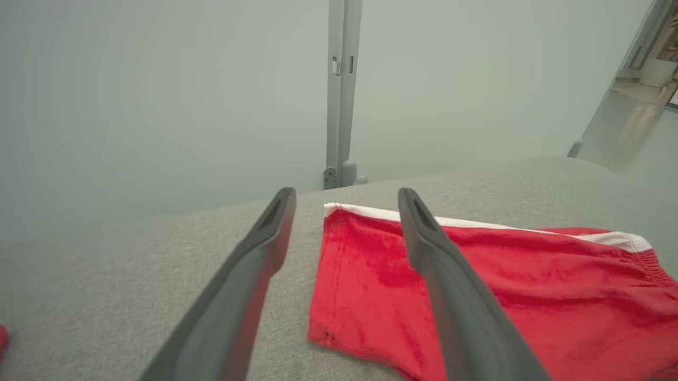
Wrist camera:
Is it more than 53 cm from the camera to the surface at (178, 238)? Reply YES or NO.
NO
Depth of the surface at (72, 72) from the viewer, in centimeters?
About 40.3 cm from the camera.
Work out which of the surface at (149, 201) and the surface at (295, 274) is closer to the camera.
I'd say the surface at (295, 274).
